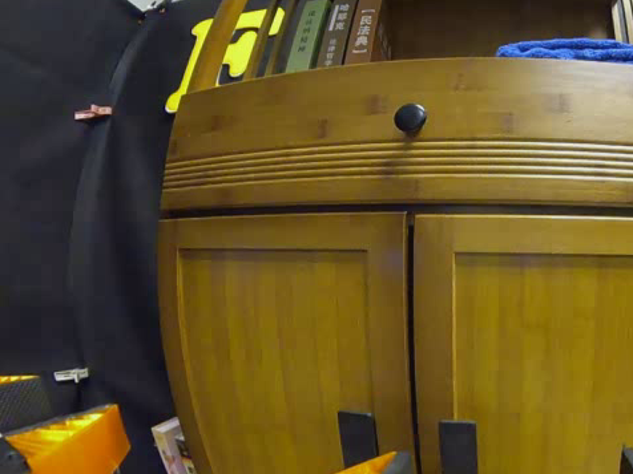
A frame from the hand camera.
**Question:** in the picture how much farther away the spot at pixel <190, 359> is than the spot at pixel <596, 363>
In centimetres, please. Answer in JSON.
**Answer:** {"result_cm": 16.3}

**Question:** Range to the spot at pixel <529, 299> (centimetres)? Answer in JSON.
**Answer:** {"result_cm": 29.7}

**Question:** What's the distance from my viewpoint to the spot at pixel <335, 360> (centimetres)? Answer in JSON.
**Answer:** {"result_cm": 36.7}

